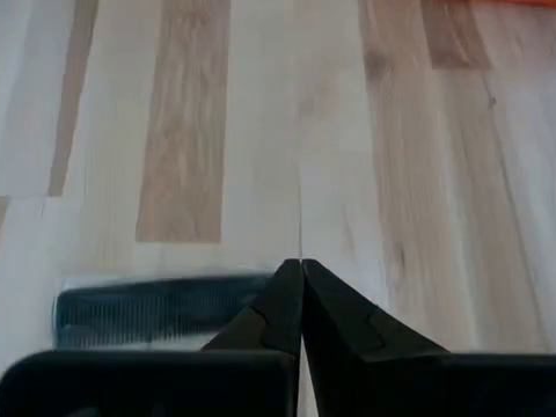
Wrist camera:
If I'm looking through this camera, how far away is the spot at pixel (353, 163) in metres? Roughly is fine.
0.22

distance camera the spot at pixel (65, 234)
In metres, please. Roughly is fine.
0.20

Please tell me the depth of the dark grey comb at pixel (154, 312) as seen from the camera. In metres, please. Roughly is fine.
0.19

